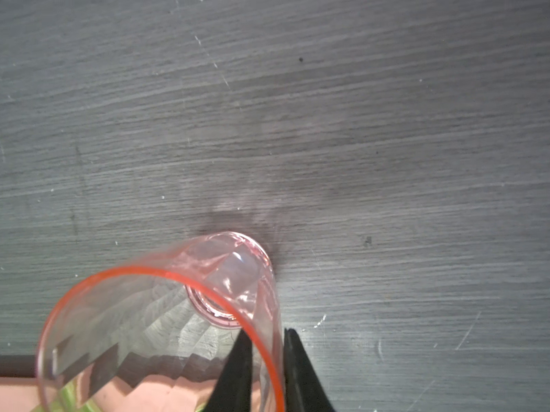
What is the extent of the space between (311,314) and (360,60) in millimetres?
154

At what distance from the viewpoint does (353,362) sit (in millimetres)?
160

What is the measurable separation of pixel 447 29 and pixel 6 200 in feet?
1.04

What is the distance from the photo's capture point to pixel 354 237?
0.491 ft

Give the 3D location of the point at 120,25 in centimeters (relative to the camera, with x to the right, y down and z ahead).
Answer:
(-10.0, -10.9, 14.7)

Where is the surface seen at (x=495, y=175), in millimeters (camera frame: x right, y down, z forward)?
(128, -17, 137)

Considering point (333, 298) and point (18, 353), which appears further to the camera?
point (18, 353)

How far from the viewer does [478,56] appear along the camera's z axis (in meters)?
0.13

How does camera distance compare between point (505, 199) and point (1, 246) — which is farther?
point (1, 246)

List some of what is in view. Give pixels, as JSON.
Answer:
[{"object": "pink glass", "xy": [153, 321]}]

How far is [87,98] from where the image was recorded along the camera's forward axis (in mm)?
155

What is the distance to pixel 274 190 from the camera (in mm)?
151

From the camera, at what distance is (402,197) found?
0.472 feet

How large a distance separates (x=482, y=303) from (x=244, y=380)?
0.524 feet

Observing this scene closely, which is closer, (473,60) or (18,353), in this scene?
(473,60)

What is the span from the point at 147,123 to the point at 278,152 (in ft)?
0.30

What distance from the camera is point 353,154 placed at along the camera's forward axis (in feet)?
0.47

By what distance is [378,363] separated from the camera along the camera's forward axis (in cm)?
15.8
